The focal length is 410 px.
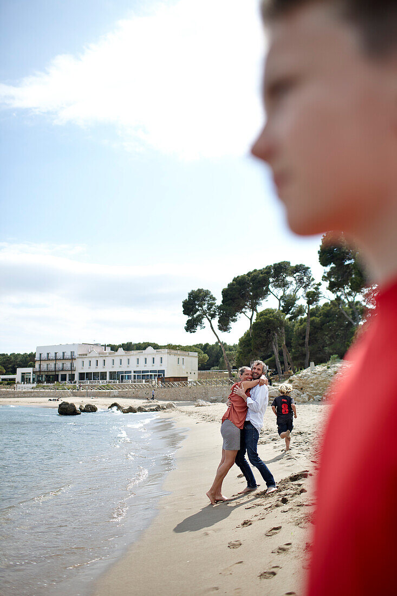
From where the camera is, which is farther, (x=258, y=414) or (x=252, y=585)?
(x=258, y=414)

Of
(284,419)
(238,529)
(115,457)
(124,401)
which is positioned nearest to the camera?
(238,529)

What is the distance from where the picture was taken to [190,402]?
1735 inches

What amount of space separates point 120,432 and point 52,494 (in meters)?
13.1

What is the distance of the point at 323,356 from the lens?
40250 mm

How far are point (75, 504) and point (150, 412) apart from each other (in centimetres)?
3161

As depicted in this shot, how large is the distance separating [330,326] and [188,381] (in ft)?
67.5

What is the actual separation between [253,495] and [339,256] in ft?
27.4

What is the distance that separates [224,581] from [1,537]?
3.85 metres

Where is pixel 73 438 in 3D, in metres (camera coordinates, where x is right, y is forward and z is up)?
(-5.70, 18.62, -6.38)

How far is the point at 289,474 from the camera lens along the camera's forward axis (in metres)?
6.41

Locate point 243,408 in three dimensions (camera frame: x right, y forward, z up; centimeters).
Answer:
(69, 630, -171)

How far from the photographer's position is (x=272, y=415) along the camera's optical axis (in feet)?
67.1

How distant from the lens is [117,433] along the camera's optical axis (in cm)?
1994

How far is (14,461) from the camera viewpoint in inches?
488

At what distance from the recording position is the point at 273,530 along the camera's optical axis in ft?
13.4

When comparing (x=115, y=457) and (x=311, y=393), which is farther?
(x=311, y=393)

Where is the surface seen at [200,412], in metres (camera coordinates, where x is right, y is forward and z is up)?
(0.12, 30.97, -8.64)

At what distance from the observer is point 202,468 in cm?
918

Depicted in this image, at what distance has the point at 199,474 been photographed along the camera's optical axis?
8.62 m

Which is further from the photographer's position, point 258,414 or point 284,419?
point 284,419

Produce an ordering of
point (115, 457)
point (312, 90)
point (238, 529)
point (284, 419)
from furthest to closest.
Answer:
point (115, 457) → point (284, 419) → point (238, 529) → point (312, 90)

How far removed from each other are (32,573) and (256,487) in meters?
3.22
